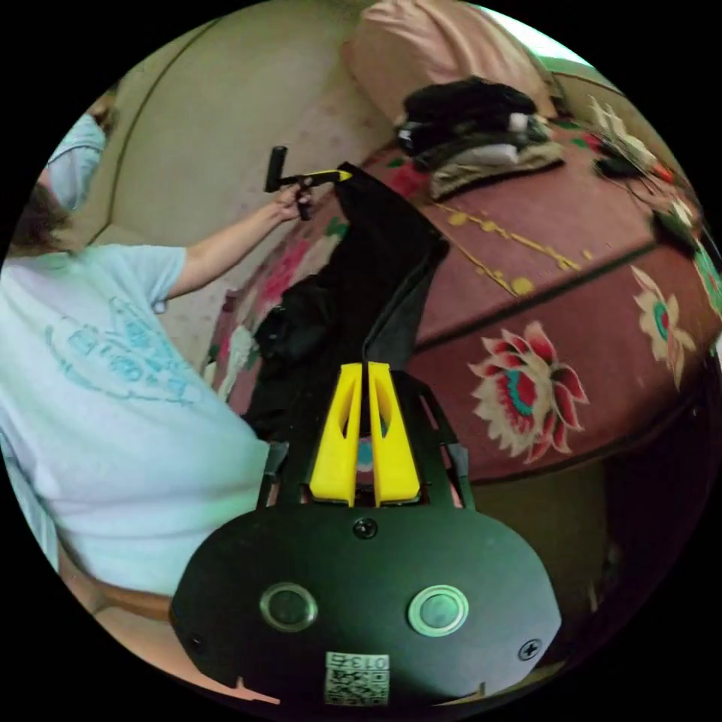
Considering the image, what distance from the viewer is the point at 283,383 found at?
2.093 feet

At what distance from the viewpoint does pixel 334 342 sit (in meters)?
0.565

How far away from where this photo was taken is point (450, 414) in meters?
0.383

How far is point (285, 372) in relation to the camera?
62.9 centimetres

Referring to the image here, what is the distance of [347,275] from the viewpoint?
622 mm
